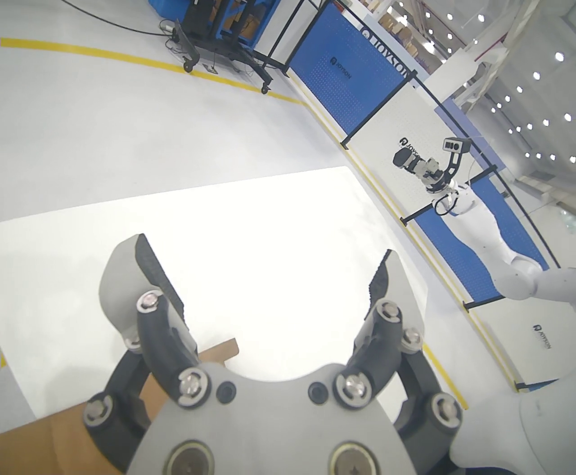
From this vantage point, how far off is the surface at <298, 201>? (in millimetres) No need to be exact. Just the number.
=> 536
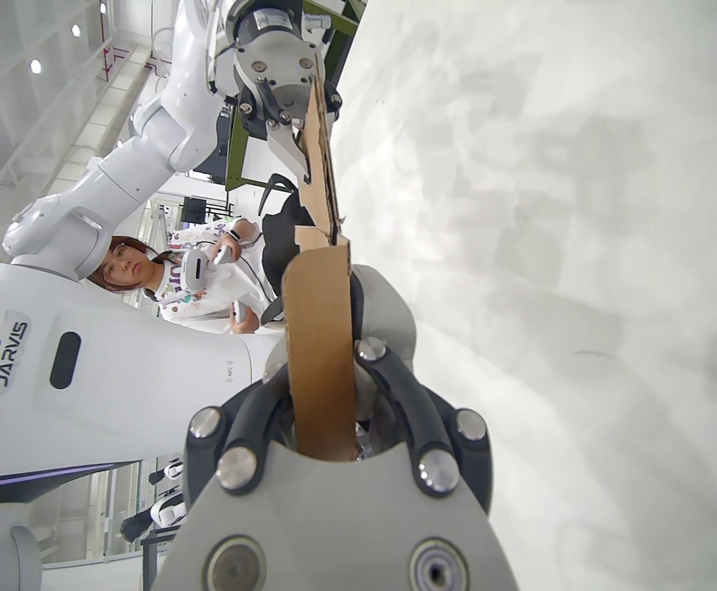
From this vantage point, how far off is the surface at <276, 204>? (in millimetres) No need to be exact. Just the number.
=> 1093
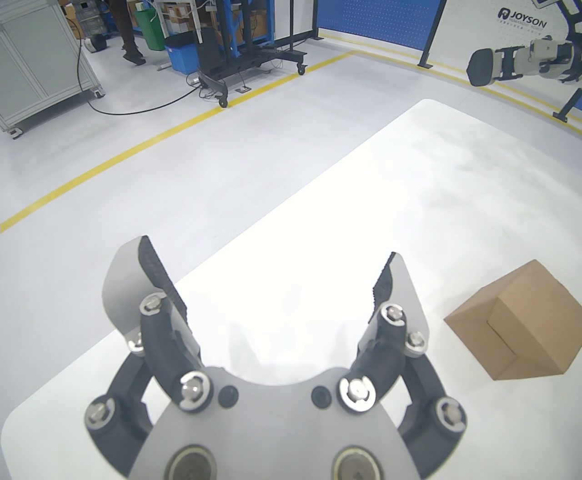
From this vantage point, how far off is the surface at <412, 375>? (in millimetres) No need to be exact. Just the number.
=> 75
